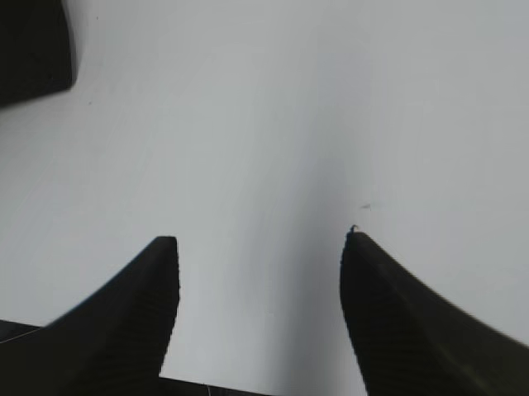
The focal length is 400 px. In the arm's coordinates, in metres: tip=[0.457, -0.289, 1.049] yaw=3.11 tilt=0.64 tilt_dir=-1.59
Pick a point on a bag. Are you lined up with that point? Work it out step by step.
Bag: at (33, 45)
Where the gripper would land if it went straight down: (259, 268)
Gap right in the picture ≈ -0.191 m
Gap up in the picture ≈ 0.188 m
Picture right, in the arm's axes = (cos(yaw), sin(yaw)) = (cos(3.11), sin(3.11)) = (-1.000, 0.032)
Picture up, in the arm's axes = (-sin(yaw), cos(yaw)) = (-0.032, -1.000)
Move = gap right × picture right + gap up × picture up = -0.191 × (-1.000, 0.032) + 0.188 × (-0.032, -1.000) = (0.185, -0.194) m
New position = tip + move = (0.457, -0.289) + (0.185, -0.194) = (0.642, -0.483) m
Length of the move = √(0.185² + (-0.194)²) = 0.268 m
Lined up (within 0.02 m)? 0.268 ≥ 0.02, so no
